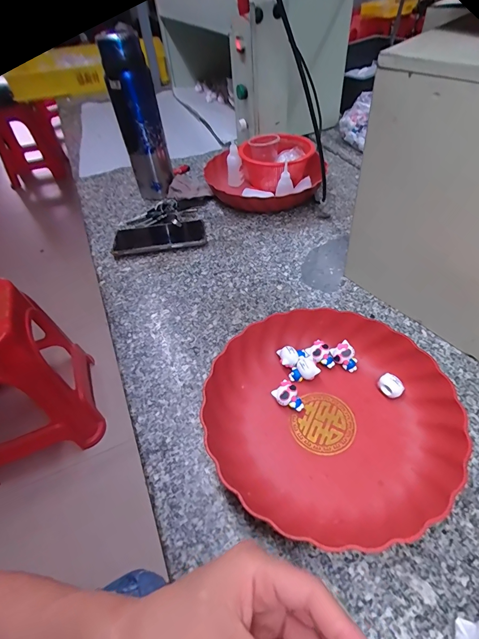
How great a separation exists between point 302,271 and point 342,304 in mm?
90

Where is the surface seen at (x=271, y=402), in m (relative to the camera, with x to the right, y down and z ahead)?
(0.036, 0.093, 0.385)

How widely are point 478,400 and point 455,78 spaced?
0.317m

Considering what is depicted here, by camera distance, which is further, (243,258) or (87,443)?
(87,443)

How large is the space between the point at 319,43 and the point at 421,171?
60.5cm

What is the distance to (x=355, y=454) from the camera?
0.346 metres

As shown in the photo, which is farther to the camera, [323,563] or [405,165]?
[405,165]

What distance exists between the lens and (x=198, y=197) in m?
0.714

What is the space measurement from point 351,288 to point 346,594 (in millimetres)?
367

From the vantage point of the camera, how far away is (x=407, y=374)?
1.251 feet

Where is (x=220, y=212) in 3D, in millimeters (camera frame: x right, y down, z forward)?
(-39, -213, 680)

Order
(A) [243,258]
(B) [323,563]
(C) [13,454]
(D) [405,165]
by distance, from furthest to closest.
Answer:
(C) [13,454], (A) [243,258], (D) [405,165], (B) [323,563]

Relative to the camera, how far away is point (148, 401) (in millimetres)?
403

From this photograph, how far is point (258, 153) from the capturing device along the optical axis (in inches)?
29.14

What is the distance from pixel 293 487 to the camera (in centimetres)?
32.8

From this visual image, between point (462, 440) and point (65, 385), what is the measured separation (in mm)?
1067

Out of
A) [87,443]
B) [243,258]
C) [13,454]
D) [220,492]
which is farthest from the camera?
[87,443]

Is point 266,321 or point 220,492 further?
point 266,321

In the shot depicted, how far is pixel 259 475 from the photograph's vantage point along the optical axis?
33.3 centimetres

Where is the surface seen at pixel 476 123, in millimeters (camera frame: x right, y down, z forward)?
(205, -169, 296)

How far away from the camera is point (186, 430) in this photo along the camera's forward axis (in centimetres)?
37.6

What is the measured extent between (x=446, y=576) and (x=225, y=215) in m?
0.602

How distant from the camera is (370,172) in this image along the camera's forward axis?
0.394 meters
